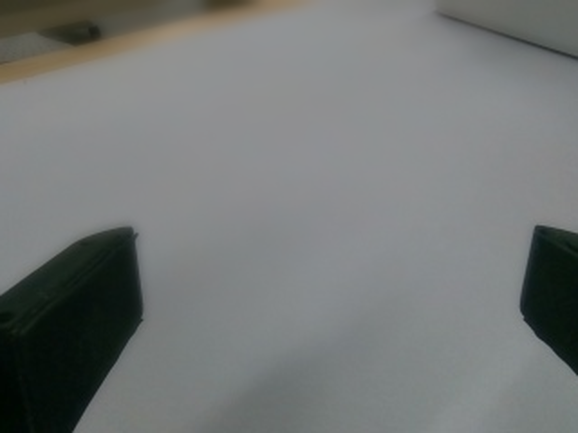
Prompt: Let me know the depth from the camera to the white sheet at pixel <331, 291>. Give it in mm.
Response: 172 mm

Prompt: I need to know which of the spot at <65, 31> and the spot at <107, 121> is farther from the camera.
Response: the spot at <65, 31>

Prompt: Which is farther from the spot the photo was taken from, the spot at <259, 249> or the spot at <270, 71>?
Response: the spot at <270, 71>

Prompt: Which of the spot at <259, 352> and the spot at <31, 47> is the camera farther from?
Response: the spot at <31, 47>

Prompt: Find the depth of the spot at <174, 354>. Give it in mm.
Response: 151 mm

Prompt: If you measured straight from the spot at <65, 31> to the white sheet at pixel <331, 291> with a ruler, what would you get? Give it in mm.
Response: 2038 mm

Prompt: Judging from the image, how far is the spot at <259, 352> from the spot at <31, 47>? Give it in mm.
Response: 1828 mm

